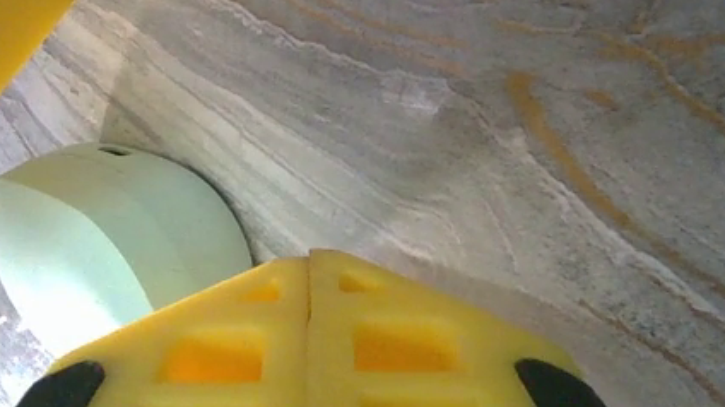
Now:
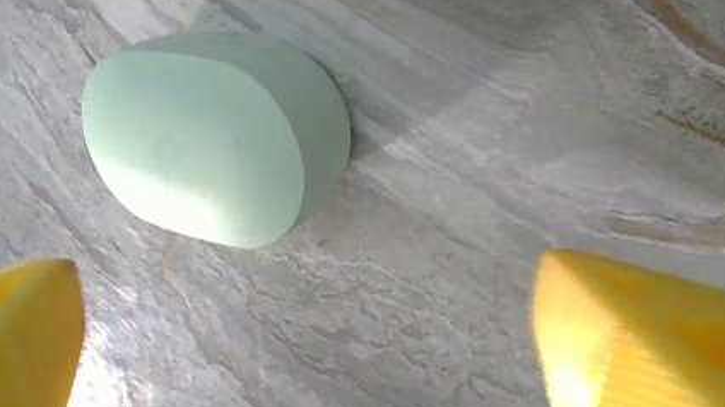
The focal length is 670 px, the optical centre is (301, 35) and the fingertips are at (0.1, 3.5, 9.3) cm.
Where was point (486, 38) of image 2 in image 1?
[375, 182]
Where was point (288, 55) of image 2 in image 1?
[172, 183]
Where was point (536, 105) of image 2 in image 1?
[438, 268]
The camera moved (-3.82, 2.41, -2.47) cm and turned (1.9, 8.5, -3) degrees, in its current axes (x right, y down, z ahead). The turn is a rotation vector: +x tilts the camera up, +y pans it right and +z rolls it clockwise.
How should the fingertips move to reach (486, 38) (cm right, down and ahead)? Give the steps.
Same point in image 1: (375, 182)
Lens distortion: small
Without the rotation = (375, 182) rotated by (-1.9, -8.5, 3) degrees = (267, 206)
Shift in x = 267 - 486 = -219 px
Pixels from centre = 267 - 301 = -34 px
Depth = (focal length × move right - pixels from centre × move ahead) / shift = (670 × (-3.82) - (-34) × (-2.47)) / (-219) = (-2559.4 - 83.98) / (-219) = -2643.38 / (-219) = 12.1 cm
Right of the camera = (x - centre x) × depth / focal length = (486 - 301) × 12.1 / 670 = 3.3 cm
Down from the camera = (y - centre y) × depth / focal length = (38 - 35) × 12.1 / 670 = 0.1 cm
From the fingertips = (right, down, depth) - fingertips = (3.3, 0.1, 12.1) - (0.1, 3.5, 9.3) = (3.2, -3.4, 2.8) cm
Would closing now pinch that exact spot? no
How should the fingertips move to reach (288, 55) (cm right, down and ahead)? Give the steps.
Same point in image 1: (172, 183)
Lens distortion: small
Without the rotation = (172, 183) rotated by (-1.9, -8.5, 3) degrees = (55, 203)
Shift in x = 55 - 288 = -233 px
Pixels from centre = 55 - 301 = -246 px
Depth = (focal length × move right - pixels from centre × move ahead) / shift = (670 × (-3.82) - (-246) × (-2.47)) / (-233) = (-2559.4 - 607.62) / (-233) = -3167.02 / (-233) = 13.6 cm
Right of the camera = (x - centre x) × depth / focal length = (288 - 301) × 13.6 / 670 = -0.3 cm
Down from the camera = (y - centre y) × depth / focal length = (55 - 35) × 13.6 / 670 = 0.4 cm
From the fingertips = (right, down, depth) - fingertips = (-0.3, 0.4, 13.6) - (0.1, 3.5, 9.3) = (-0.4, -3.1, 4.3) cm
Would closing now pinch that exact spot? no
